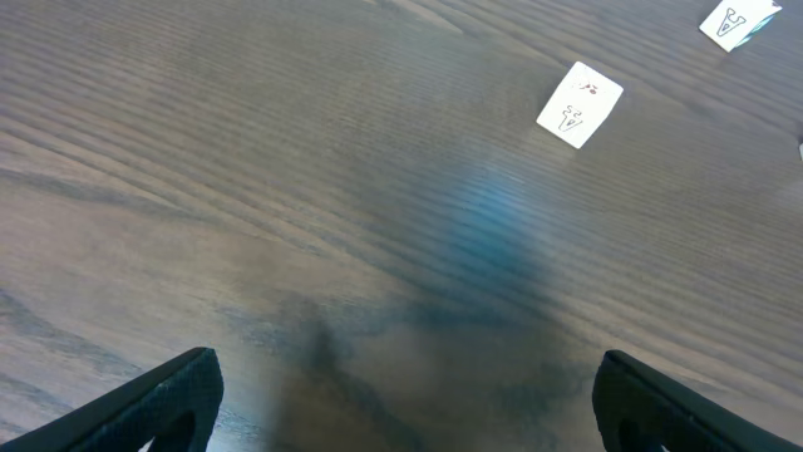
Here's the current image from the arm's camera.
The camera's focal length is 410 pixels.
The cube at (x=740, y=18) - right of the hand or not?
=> Yes
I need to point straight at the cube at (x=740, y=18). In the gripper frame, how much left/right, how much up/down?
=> Right 24.5 centimeters / up 7.9 centimeters
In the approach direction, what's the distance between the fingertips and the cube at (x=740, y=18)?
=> 26.2 centimeters
